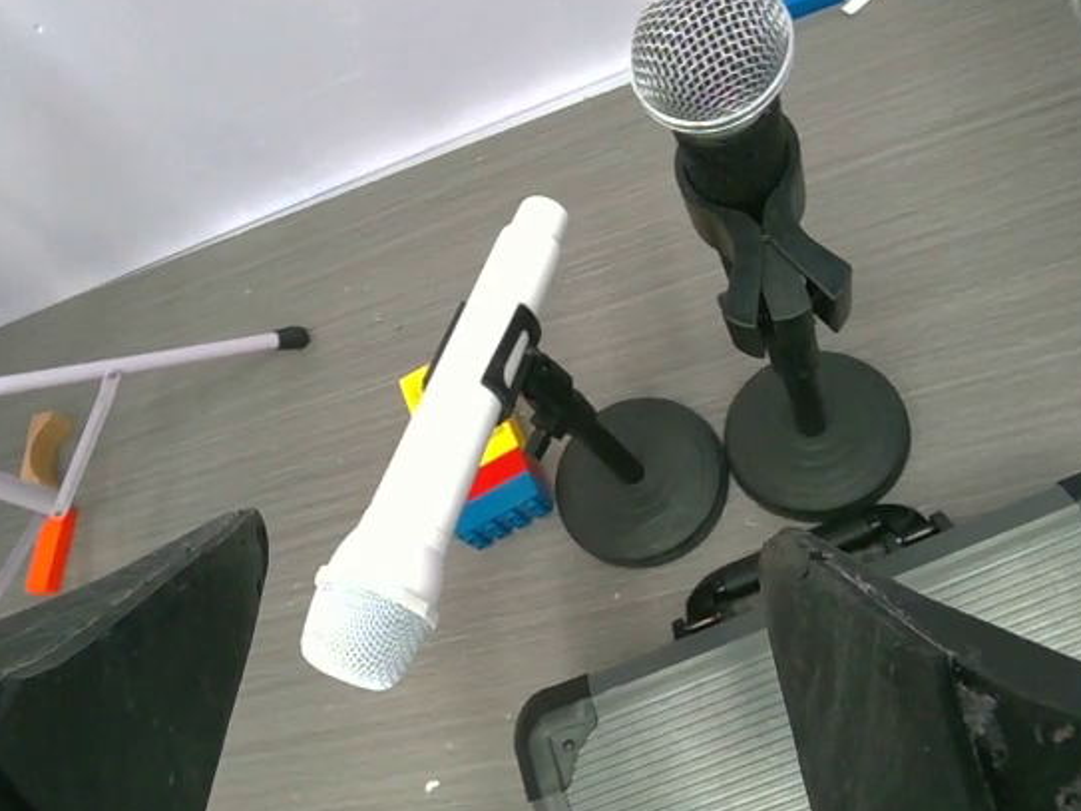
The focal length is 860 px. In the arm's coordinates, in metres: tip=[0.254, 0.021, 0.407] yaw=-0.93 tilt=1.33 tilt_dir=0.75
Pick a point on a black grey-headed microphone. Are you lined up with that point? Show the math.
Black grey-headed microphone: pixel (715, 28)
Where the gripper would land if lowered straight down: (797, 739)
Offset right in the image ≈ 0.038 m, ignoring height (the point only appears left of the landing spot because of the viewpoint)
Offset up in the image ≈ 0.176 m
Image right, in the arm's axes = (cos(yaw), sin(yaw)) = (cos(-0.93), sin(-0.93)) = (0.598, -0.802)
Image up, in the arm's axes = (-sin(yaw), cos(yaw)) = (0.802, 0.598)
Move = offset right · image right + offset up · image up = 0.038 · (0.598, -0.802) + 0.176 · (0.802, 0.598) = (0.164, 0.075) m
Target = tip + move = (0.254, 0.021) + (0.164, 0.075) = (0.418, 0.096) m
Distance to move = √(0.164² + 0.075²) = 0.180 m
Lined up (within 0.02 m)? 0.180 ≥ 0.02, so no
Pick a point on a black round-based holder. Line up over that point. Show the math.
Black round-based holder: pixel (815, 425)
Where the gripper would land if lowered straight down: (797, 739)
Offset right in the image ≈ 0.035 m
Offset up in the image ≈ 0.172 m
Image right, in the arm's axes = (cos(yaw), sin(yaw)) = (cos(-0.93), sin(-0.93)) = (0.598, -0.802)
Image up, in the arm's axes = (-sin(yaw), cos(yaw)) = (0.802, 0.598)
Move = offset right · image right + offset up · image up = 0.035 · (0.598, -0.802) + 0.172 · (0.802, 0.598) = (0.159, 0.075) m
Target = tip + move = (0.254, 0.021) + (0.159, 0.075) = (0.413, 0.096) m
Distance to move = √(0.159² + 0.075²) = 0.176 m
Lined up before the move (within 0.02 m)? 0.176 ≥ 0.02, so no
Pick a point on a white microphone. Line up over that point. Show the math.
White microphone: pixel (369, 620)
Where the gripper would land if lowered straight down: (797, 739)
Offset right in the image ≈ -0.108 m
Offset up in the image ≈ 0.019 m
Image right, in the arm's axes = (cos(yaw), sin(yaw)) = (cos(-0.93), sin(-0.93)) = (0.598, -0.802)
Image up, in the arm's axes = (-sin(yaw), cos(yaw)) = (0.802, 0.598)
Move = offset right · image right + offset up · image up = -0.108 · (0.598, -0.802) + 0.019 · (0.802, 0.598) = (-0.049, 0.098) m
Target = tip + move = (0.254, 0.021) + (-0.049, 0.098) = (0.205, 0.119) m
Distance to move = √((-0.049)² + 0.098²) = 0.110 m
Lined up before the move (within 0.02 m)? 0.110 ≥ 0.02, so no
